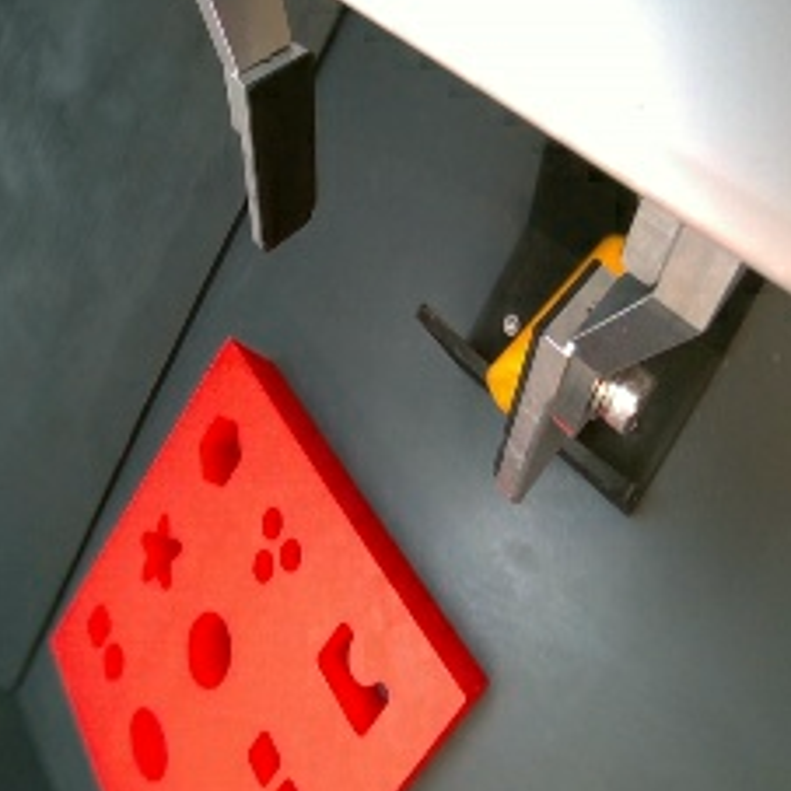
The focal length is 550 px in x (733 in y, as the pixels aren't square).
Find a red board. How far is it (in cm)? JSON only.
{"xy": [253, 673], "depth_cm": 32.9}
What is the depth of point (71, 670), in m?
0.40
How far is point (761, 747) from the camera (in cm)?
25.5
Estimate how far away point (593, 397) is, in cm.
10.6
